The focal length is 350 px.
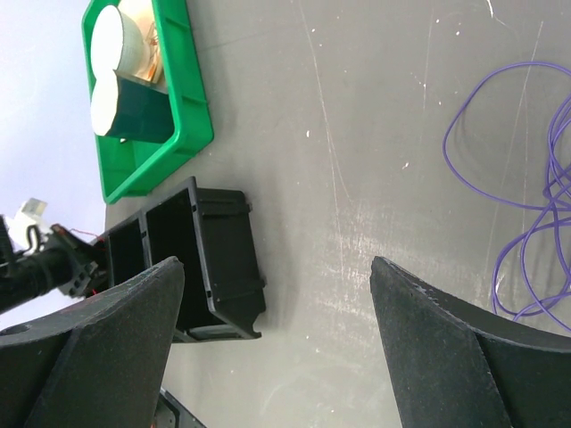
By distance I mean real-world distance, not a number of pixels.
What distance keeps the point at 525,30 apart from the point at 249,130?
281mm

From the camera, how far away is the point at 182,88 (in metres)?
0.45

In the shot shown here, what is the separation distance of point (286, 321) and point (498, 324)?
0.32 meters

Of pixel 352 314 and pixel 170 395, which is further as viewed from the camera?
pixel 170 395

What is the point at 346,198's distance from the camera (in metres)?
0.33

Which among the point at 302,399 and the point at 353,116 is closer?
the point at 353,116

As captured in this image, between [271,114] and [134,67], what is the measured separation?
258mm

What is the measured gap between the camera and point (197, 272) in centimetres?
46.5

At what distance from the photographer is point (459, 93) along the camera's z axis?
26.5 cm

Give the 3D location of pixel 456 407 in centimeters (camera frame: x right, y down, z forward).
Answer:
(3.8, 4.3, 7.7)

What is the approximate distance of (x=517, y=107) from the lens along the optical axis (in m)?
0.24

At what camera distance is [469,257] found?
25.9cm

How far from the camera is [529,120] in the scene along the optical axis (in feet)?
0.77

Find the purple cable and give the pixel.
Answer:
(529, 231)

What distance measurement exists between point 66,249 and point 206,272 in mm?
280

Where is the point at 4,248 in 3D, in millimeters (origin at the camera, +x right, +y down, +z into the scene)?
(-344, 38, 422)

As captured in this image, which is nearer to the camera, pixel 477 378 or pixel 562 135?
pixel 477 378

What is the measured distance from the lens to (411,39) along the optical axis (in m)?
0.29
